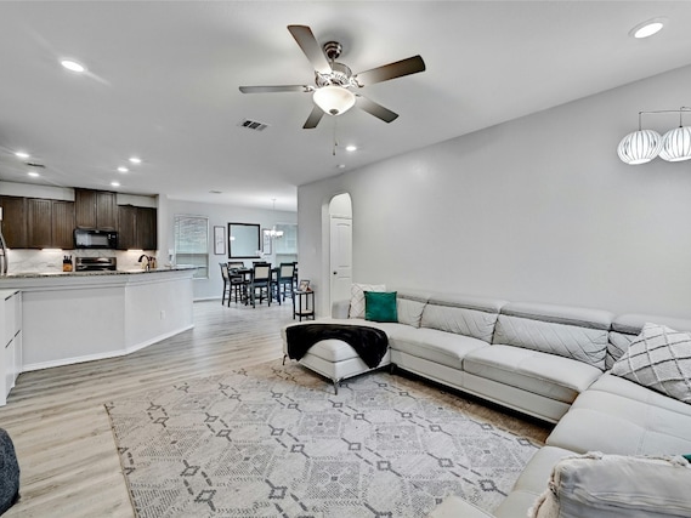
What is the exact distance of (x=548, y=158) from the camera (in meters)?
3.25

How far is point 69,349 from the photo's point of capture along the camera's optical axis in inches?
160

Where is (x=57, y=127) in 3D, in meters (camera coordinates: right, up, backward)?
(-3.19, 1.45, -3.67)

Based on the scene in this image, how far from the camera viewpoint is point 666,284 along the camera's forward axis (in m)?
2.60

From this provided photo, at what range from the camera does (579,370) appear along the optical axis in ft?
8.09

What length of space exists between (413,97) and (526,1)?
1.20 metres

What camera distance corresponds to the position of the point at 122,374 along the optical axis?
373 cm

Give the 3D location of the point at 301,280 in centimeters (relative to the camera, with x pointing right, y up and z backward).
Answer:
(-89, -44, -674)

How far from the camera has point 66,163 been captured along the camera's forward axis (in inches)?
200

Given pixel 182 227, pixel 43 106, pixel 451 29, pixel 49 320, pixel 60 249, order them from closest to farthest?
pixel 451 29 < pixel 43 106 < pixel 49 320 < pixel 60 249 < pixel 182 227

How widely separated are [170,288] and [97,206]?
3424 millimetres

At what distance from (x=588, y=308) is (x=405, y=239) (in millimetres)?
2288

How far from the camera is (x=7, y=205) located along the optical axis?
6.26m

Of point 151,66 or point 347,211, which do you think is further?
point 347,211

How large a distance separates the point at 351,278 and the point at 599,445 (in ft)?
15.5

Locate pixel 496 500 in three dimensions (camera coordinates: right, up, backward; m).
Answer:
(0.82, -1.32, -1.82)

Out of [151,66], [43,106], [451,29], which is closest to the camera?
[451,29]

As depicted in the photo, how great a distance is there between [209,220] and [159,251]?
1.88m

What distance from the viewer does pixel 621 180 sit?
2.80m

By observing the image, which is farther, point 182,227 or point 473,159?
point 182,227

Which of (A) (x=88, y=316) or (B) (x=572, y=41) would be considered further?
(A) (x=88, y=316)

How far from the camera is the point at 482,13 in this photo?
1928 millimetres

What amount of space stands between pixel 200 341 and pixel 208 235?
4983 millimetres
